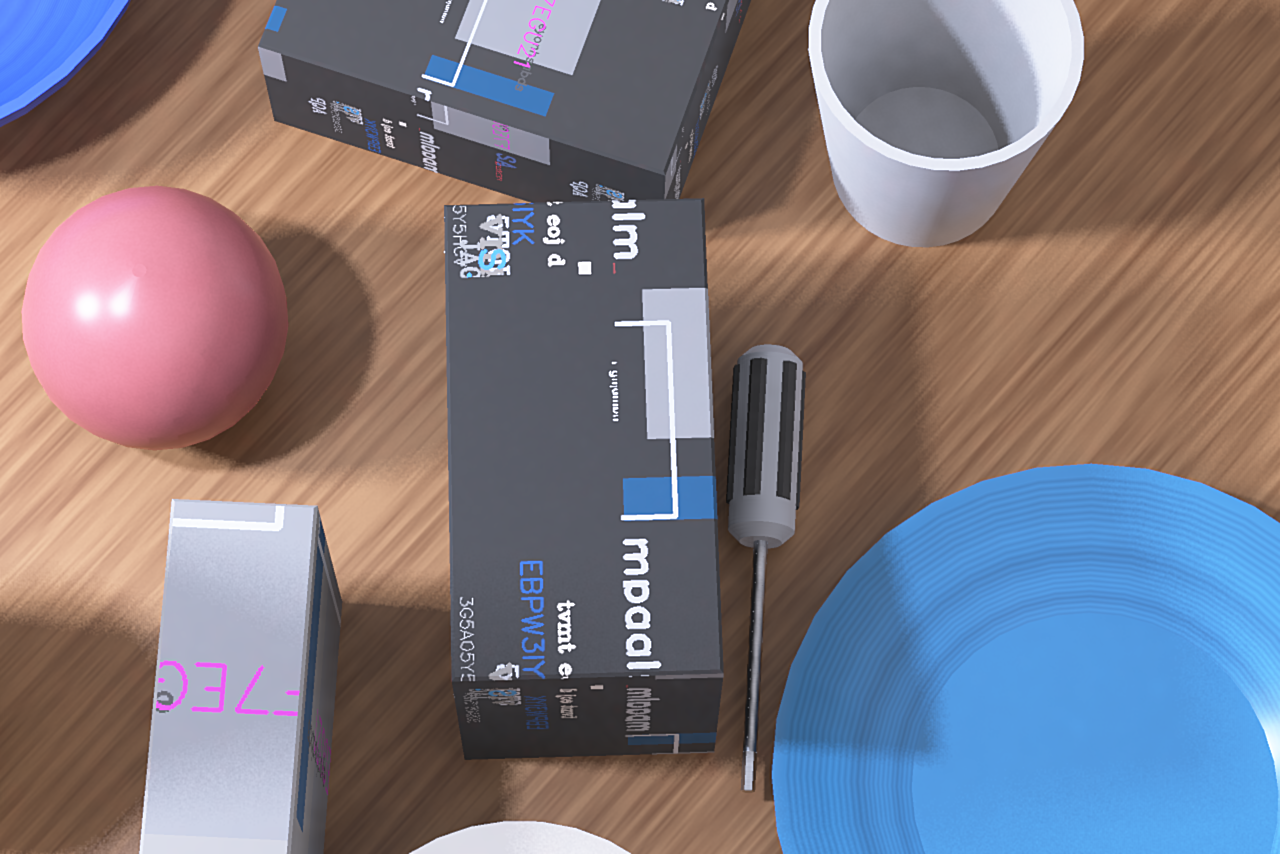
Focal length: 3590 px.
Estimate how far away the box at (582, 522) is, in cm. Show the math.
Real size ≈ 14.0 cm
Opposite edges: (573, 202), (590, 755)
Apparent size = √((590 − 573)² + (755 − 202)²) = 553 px
Depth = focal length × real size / apparent size = 3590 × 14.0 / 553 = 90.9 cm
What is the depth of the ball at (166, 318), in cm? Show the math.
Real size ≈ 6.6 cm
Opposite edges: (22, 318), (287, 318)
Apparent size = 287 − 22 = 265 px
Depth = focal length × real size / apparent size = 3590 × 6.6 / 265 = 89.4 cm
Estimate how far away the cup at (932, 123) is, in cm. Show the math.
Real size ≈ 5.8 cm
Opposite edges: (823, 123), (1056, 123)
Apparent size = 1056 − 823 = 233 px
Depth = focal length × real size / apparent size = 3590 × 5.8 / 233 = 89.4 cm
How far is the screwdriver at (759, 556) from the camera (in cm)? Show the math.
Real size ≈ 11.6 cm
Opposite edges: (748, 792), (770, 345)
Apparent size = √((770 − 748)² + (792 − 345)²) = 448 px
Depth = focal length × real size / apparent size = 3590 × 11.6 / 448 = 93.0 cm
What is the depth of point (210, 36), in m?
0.970
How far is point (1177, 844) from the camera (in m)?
0.897
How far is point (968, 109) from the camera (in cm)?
96.1
